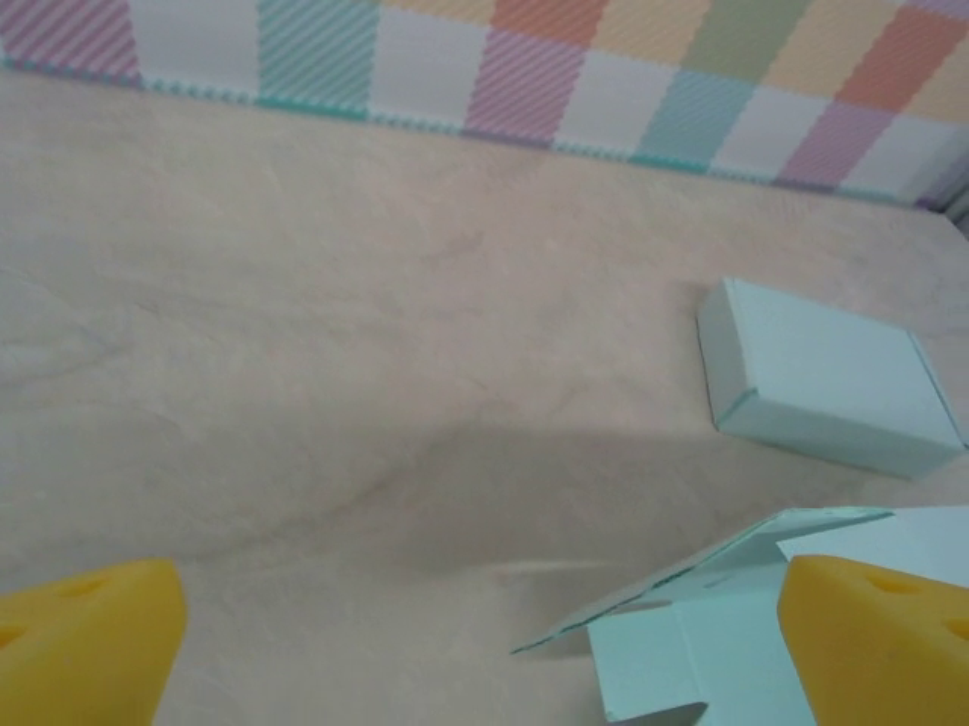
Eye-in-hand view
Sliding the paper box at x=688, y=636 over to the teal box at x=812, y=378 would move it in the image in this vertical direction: up.
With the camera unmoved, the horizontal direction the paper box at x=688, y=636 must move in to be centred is left.
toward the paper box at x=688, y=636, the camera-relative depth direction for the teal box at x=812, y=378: closer
